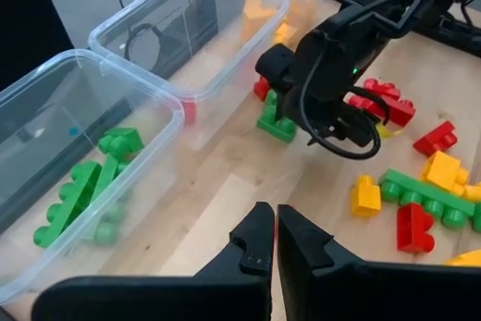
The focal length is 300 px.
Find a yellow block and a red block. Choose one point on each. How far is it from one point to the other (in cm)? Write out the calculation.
Yellow block: pixel (364, 203), depth ~ 41.2 cm
Red block: pixel (414, 220), depth ~ 40.4 cm
Difference across the image ~ 6.9 cm
Depth difference = 41.2 - 40.4 = 0.8 cm
Distance = sqrt(difference across the image**2 + depth difference**2) = sqrt(6.9**2 + 0.8**2) = 6.9 cm
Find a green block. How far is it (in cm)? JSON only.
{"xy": [404, 190], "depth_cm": 43.2}
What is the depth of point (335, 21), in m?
0.253
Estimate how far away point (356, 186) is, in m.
0.434
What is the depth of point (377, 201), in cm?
41.4
